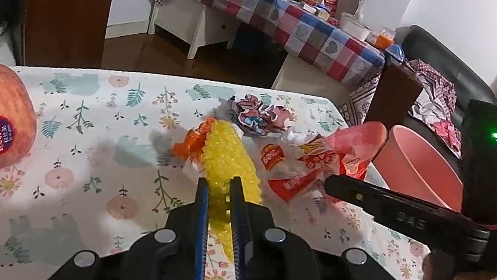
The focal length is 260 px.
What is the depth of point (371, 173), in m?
0.31
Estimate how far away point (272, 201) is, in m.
0.23
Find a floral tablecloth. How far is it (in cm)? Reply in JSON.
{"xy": [60, 205], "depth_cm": 15.7}
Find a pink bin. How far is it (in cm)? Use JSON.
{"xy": [422, 166], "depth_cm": 42.8}
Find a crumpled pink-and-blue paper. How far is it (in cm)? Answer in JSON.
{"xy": [260, 114], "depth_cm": 27.8}
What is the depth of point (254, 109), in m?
0.28
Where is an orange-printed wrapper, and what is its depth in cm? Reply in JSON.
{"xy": [193, 140], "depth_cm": 20.8}
